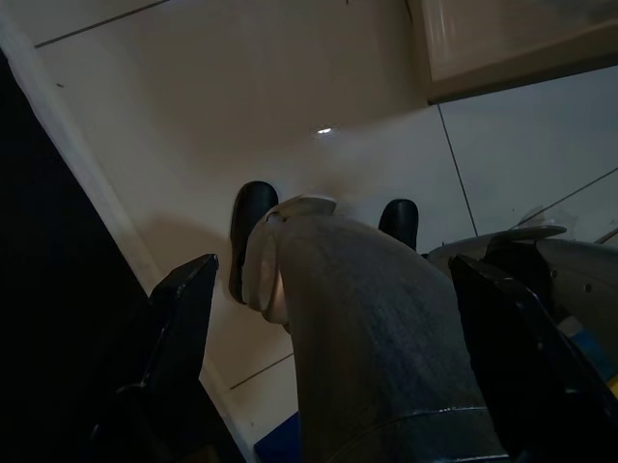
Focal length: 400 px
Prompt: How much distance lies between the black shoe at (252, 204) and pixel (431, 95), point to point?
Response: 13.1 inches.

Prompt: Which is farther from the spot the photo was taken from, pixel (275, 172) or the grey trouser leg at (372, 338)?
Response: Pixel (275, 172).

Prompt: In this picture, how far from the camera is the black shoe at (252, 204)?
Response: 23.2 inches.

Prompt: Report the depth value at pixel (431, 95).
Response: 24.6 inches.

